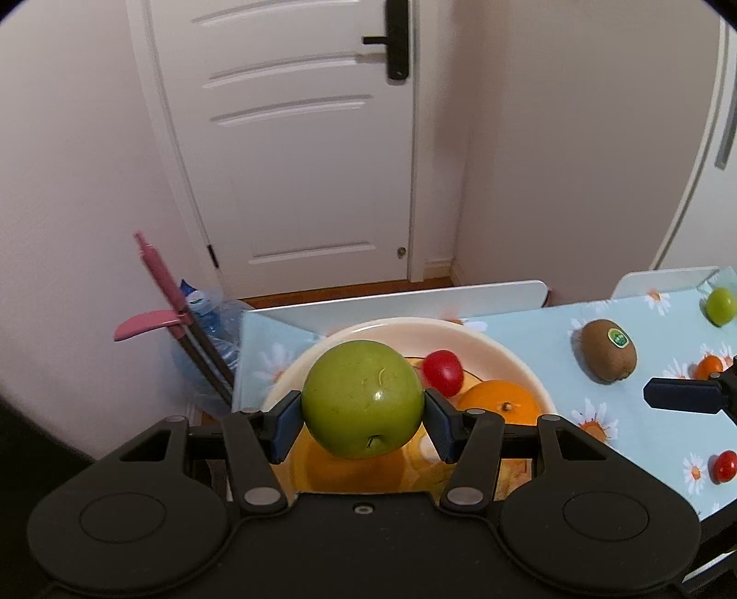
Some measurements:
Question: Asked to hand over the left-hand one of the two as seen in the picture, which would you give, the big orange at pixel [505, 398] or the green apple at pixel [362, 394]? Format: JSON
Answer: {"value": "the green apple"}

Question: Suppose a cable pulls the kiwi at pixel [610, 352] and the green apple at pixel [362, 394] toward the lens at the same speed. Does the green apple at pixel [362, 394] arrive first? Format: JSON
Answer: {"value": "yes"}

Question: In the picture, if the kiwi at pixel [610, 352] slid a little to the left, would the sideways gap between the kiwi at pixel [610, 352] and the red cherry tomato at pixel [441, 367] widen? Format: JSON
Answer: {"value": "no"}

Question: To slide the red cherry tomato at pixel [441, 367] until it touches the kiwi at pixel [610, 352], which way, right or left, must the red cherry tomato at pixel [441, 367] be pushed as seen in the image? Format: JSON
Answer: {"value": "right"}

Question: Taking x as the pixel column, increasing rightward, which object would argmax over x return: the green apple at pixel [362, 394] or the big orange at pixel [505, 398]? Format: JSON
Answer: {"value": "the big orange"}

